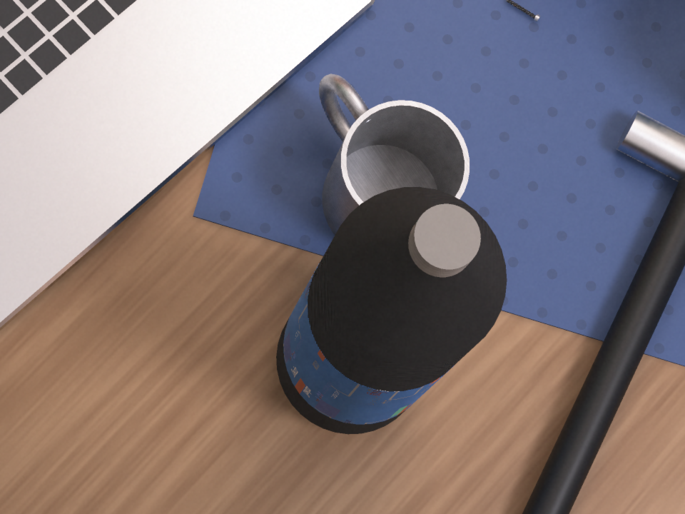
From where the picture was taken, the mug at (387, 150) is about 1.22 m away.
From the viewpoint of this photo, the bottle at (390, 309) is 0.94 m away.
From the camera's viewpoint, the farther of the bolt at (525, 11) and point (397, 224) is the bolt at (525, 11).
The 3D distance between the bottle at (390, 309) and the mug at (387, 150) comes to 0.30 m.
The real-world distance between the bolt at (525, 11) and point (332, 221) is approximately 0.19 m.
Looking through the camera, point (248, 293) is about 1.20 m away.
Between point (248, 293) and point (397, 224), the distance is 0.28 m.
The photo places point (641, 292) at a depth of 1.20 m.
